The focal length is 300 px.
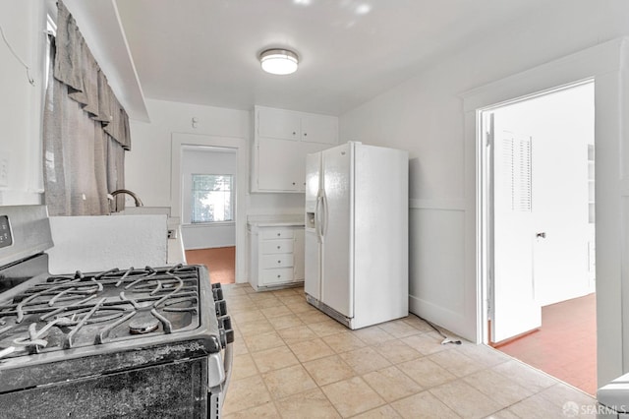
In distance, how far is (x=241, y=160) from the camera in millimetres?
4141

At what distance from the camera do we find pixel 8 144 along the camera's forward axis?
1.11 meters

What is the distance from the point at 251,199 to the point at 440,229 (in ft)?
8.39

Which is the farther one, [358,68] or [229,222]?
[229,222]

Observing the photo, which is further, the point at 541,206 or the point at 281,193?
the point at 281,193

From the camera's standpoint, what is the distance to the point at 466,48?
8.04ft

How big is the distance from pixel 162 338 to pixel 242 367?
171cm

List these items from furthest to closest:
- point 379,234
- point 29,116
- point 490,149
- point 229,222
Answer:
point 229,222
point 379,234
point 490,149
point 29,116

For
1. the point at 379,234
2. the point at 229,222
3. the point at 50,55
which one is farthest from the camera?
the point at 229,222

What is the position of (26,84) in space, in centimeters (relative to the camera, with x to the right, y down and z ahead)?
(-118, -51, 122)

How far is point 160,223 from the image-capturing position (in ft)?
4.77

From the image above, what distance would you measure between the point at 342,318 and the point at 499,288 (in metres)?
1.36

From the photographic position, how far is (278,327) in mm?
2762

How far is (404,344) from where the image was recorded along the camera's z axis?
2414 millimetres

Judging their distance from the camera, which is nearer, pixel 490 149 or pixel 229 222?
pixel 490 149

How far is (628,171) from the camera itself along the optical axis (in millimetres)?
1571

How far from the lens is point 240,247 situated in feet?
13.7

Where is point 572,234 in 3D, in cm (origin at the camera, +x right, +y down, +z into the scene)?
(302, 29, 349)

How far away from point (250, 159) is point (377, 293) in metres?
2.49

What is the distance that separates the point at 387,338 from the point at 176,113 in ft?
11.7

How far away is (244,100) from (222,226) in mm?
4611

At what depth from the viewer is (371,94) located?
140 inches

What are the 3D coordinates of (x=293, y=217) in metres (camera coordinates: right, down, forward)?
(-0.32, 0.13, 4.50)
